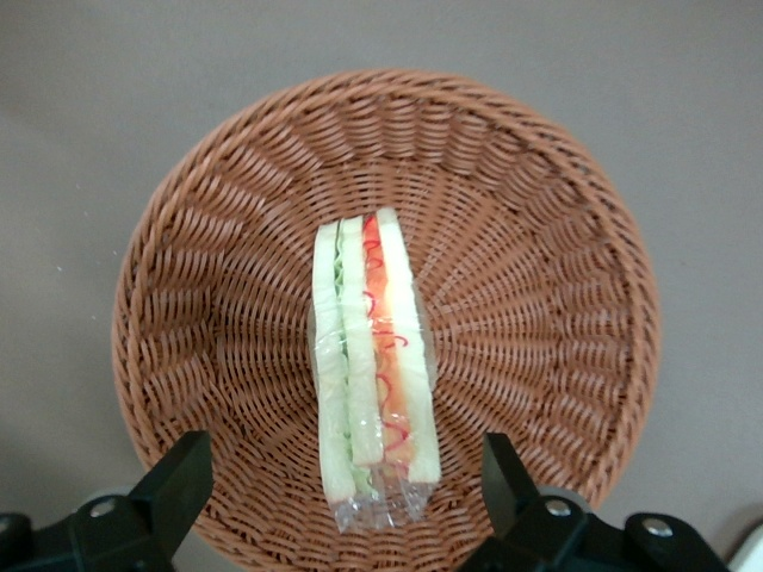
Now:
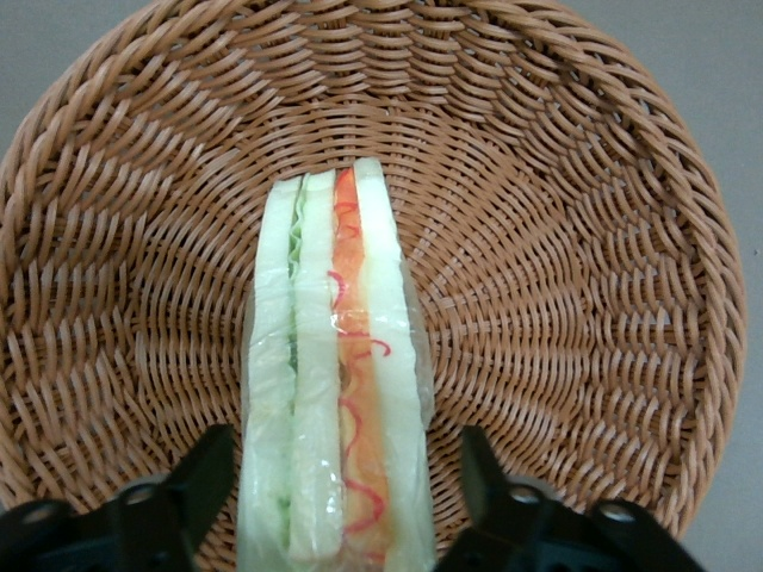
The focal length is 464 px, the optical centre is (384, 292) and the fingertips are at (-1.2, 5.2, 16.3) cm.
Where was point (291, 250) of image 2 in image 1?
[336, 277]
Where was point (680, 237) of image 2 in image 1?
[610, 258]
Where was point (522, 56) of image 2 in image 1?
[493, 135]
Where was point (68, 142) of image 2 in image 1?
[181, 207]
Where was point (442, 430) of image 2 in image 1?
[446, 404]
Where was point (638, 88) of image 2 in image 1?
[576, 157]
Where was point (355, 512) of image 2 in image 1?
[391, 438]
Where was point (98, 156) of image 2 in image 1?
[198, 214]
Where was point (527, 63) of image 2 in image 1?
[497, 139]
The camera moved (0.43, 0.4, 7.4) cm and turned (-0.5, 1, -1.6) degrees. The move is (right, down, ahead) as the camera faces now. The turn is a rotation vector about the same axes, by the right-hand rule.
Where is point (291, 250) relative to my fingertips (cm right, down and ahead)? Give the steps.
In image 1: (336, 277)
Lens distortion: small
Corrected for the turn = (336, 277) rotated by (0.5, -1, 1.6) degrees = (328, 271)
Disparity in x = 328 - 291 = 37 px
Pixels from centre = 328 - 384 = -56 px
Depth = (focal length * move right - pixels from centre * move ahead) / disparity = (464 * 0.43 - (-56) * 7.4) / 37 = (199.52 - (-414.4)) / 37 = 613.92 / 37 = 16.6 cm
Right of the camera = (x - centre x) * depth / focal length = (291 - 384) * 16.6 / 464 = -3.3 cm
Down from the camera = (y - centre y) * depth / focal length = (250 - 292) * 16.6 / 464 = -1.5 cm
Offset = (right, down, depth) - fingertips = (-3.3, -1.5, 16.6) - (-1.2, 5.2, 16.3) = (-2.1, -6.7, 0.3) cm
Between the fingers? no
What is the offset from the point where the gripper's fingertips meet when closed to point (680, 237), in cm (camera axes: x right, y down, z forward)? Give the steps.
In image 1: (610, 258)
Lens distortion: small
Corrected for the turn = (610, 258) rotated by (0.5, -1, 1.6) degrees = (601, 260)
Disparity in x = 601 - 680 = -79 px
Pixels from centre = 601 - 384 = 217 px
Depth = (focal length * move right - pixels from centre * move ahead) / disparity = (464 * 0.43 - 217 * 7.4) / (-79) = (199.52 - 1605.8) / (-79) = -1406.28 / (-79) = 17.8 cm
Right of the camera = (x - centre x) * depth / focal length = (680 - 384) * 17.8 / 464 = 11.4 cm
Down from the camera = (y - centre y) * depth / focal length = (237 - 292) * 17.8 / 464 = -2.1 cm
Offset = (right, down, depth) - fingertips = (11.4, -2.1, 17.8) - (-1.2, 5.2, 16.3) = (12.6, -7.3, 1.5) cm
Between the fingers? no
